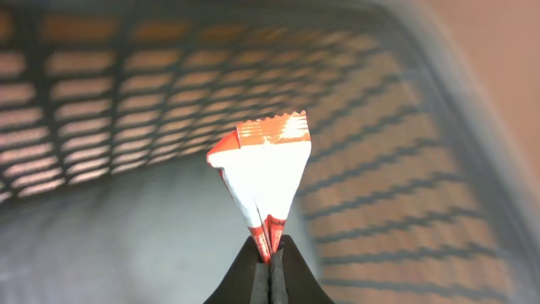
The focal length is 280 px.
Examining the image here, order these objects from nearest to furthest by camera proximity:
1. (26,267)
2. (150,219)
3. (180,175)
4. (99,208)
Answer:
(26,267) < (99,208) < (150,219) < (180,175)

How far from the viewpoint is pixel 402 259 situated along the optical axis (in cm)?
26.9

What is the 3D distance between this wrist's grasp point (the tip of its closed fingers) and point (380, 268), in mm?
237

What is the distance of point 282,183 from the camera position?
0.273 feet

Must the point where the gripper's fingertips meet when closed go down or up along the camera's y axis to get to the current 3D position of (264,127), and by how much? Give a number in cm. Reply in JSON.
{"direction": "up", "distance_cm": 4.1}

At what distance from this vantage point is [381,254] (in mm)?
283

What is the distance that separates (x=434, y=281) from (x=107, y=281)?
30.3 cm

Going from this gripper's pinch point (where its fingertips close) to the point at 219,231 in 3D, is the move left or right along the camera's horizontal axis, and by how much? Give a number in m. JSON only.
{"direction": "left", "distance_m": 0.060}

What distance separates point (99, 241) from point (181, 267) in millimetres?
85

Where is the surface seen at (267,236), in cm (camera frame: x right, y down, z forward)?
(-0.1, 2.5, 8.2)

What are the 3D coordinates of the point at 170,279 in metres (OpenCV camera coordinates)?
(-0.105, 0.131, 0.282)

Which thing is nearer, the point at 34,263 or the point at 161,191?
the point at 34,263

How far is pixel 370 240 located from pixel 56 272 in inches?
11.86

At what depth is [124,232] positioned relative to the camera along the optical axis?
27.6 cm

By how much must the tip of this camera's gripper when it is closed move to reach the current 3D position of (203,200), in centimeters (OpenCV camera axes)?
(-8.0, 2.3, 23.3)

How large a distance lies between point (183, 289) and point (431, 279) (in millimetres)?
243

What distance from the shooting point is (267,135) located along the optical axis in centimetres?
8.3

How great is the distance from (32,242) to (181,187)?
0.14 meters

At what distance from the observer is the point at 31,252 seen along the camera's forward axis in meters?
0.24

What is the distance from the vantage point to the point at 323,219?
0.33m

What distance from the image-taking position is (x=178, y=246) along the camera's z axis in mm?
297

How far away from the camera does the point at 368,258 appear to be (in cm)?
29.3

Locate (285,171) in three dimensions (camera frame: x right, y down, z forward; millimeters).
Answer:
(4, 6, 83)

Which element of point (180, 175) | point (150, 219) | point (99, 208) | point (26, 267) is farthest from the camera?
point (180, 175)

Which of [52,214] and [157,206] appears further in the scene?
[157,206]

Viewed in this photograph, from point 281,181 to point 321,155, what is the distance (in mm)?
244

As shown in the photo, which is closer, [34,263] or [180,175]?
[34,263]
